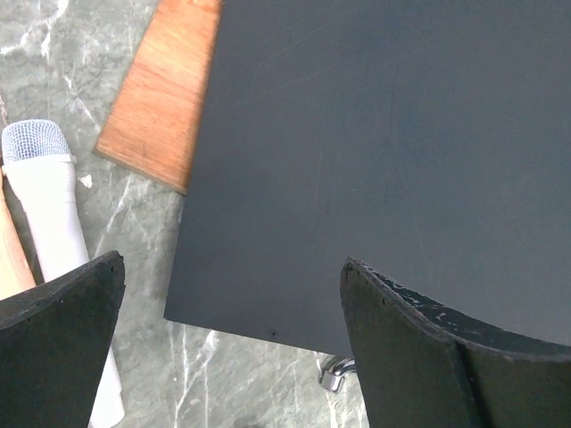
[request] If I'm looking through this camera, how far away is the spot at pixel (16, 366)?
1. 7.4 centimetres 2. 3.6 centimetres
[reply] 1.
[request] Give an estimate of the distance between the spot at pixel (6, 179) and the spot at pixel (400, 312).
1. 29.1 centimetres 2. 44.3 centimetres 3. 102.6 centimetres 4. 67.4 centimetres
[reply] 1.
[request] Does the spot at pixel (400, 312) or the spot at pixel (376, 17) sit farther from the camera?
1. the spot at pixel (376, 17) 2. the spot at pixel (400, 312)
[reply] 1.
